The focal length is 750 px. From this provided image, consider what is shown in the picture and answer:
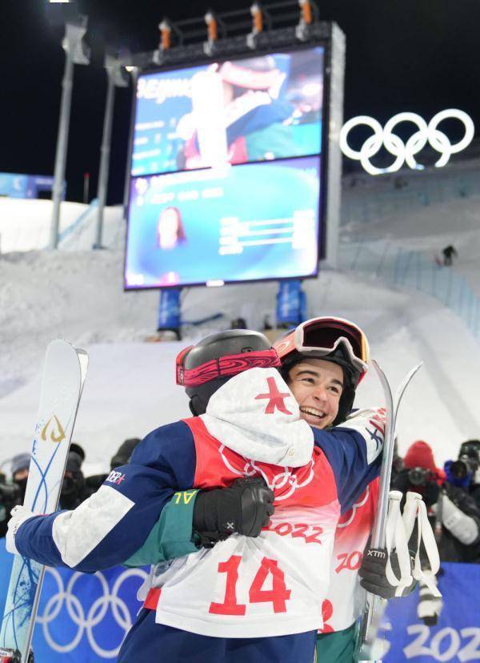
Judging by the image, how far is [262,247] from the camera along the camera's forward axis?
16469 millimetres

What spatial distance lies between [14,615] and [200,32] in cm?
2106

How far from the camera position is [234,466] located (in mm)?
2002

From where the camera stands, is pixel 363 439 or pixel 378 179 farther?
pixel 378 179

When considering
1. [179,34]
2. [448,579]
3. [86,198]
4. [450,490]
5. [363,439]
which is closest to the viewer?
[363,439]

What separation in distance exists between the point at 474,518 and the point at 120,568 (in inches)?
75.9

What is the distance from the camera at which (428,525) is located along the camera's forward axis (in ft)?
8.07

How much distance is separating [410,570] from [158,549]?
0.86 meters

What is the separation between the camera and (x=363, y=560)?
2.34 meters

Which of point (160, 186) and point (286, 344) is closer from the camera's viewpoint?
point (286, 344)

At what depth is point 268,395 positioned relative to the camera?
202cm

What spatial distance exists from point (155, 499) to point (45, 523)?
0.35 m

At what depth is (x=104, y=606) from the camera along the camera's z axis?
3805 mm

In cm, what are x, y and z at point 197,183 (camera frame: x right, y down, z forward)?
(-99, -342, 1744)

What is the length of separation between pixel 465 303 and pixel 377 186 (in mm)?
22387

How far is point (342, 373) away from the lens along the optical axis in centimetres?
264

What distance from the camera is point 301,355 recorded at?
263cm

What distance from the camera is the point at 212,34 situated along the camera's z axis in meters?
21.2

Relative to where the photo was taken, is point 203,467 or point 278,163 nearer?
point 203,467

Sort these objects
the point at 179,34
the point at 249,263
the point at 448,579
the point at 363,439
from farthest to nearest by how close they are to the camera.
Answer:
the point at 179,34
the point at 249,263
the point at 448,579
the point at 363,439

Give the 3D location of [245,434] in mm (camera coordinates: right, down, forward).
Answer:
(14, 270, 1980)

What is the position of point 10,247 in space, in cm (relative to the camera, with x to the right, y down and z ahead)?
(-1139, -418, 3728)

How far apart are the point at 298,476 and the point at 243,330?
1.53ft
